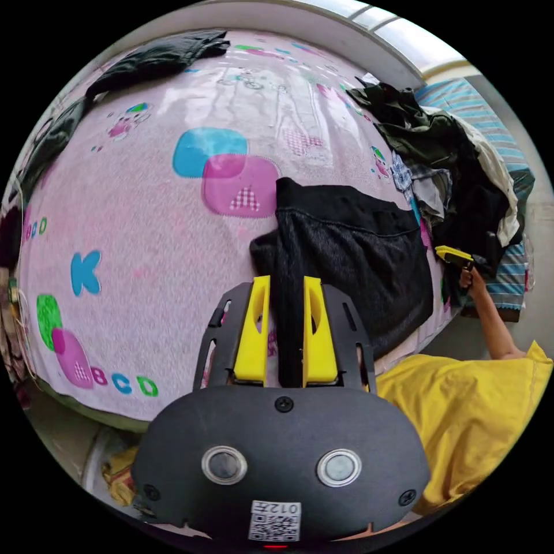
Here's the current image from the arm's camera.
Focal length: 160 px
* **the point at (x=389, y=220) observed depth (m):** 0.268
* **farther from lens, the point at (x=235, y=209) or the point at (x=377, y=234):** point at (x=377, y=234)
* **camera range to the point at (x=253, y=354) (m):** 0.070
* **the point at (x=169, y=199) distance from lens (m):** 0.159
